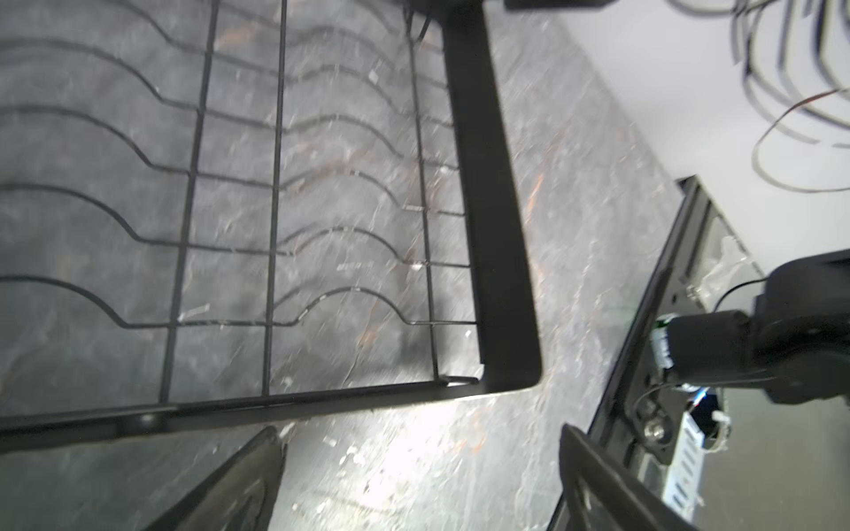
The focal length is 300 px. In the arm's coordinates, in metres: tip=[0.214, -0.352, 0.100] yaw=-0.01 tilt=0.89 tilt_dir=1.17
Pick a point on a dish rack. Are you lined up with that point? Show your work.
Dish rack: at (264, 246)
Spot straight below the gripper: (355, 411)
Gap right in the image: about -0.060 m
Gap up in the image: about 0.084 m
Image right, in the arm's axes = (cos(yaw), sin(yaw)) = (cos(-0.01), sin(-0.01)) = (1.000, -0.010)
Image up, in the arm's axes = (-sin(yaw), cos(yaw)) = (0.010, 1.000)
Move = gap right * image right + gap up * image up = -0.060 * (1.000, -0.010) + 0.084 * (0.010, 1.000) = (-0.059, 0.085) m
Goal = tip + move = (0.214, -0.352) + (-0.059, 0.085) = (0.155, -0.267) m
Distance to move = sqrt((-0.059)^2 + 0.085^2) = 0.103 m
Lined up (within 0.02 m)? 0.103 >= 0.02, so no
